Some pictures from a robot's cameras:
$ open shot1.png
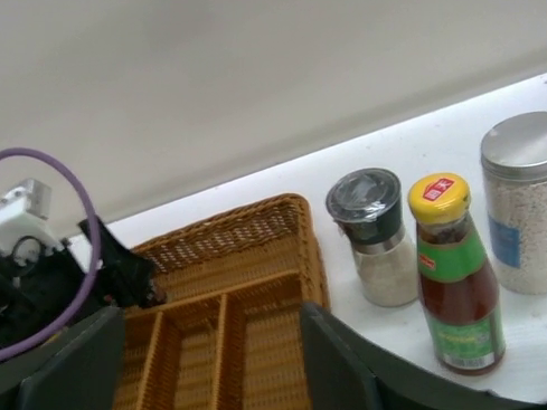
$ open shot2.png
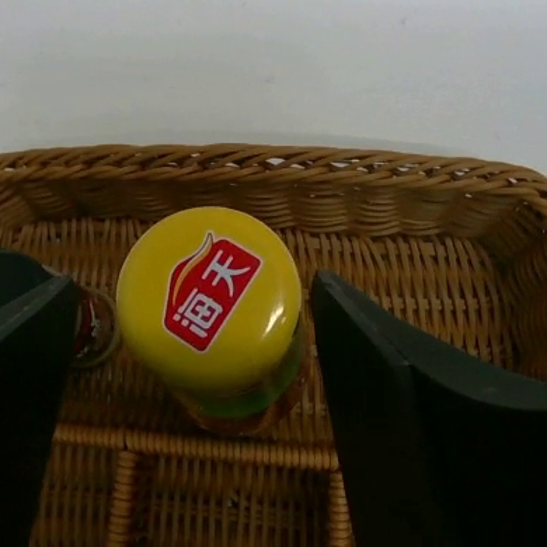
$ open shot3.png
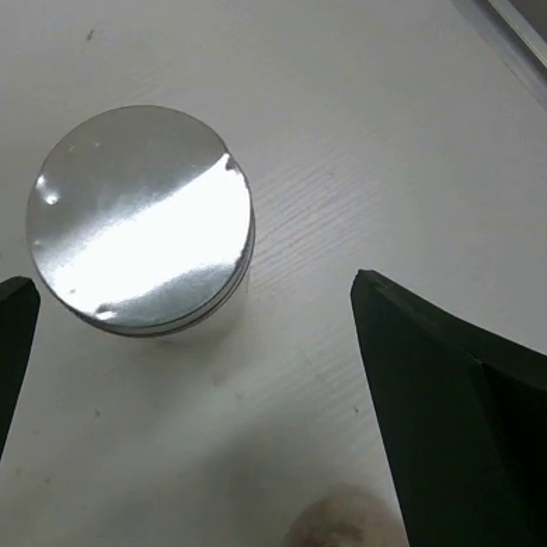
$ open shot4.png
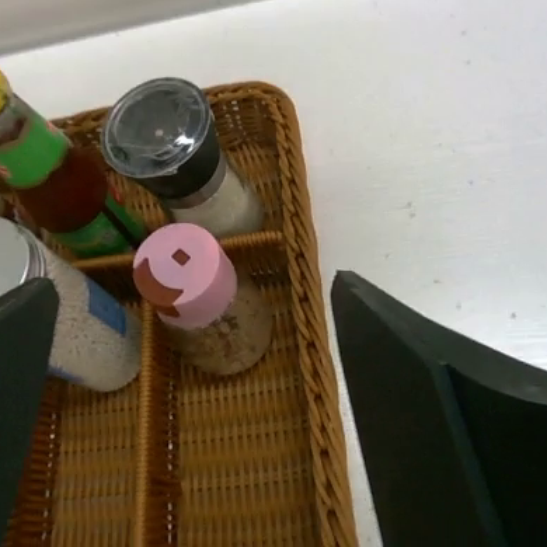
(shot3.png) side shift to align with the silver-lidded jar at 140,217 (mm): 12 left
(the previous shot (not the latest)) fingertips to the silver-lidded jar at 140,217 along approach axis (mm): 6
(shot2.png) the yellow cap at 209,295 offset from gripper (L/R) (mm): 4 right
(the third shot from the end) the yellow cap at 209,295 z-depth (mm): 94
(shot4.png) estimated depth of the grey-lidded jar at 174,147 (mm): 283
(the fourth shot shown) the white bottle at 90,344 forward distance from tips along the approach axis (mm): 63
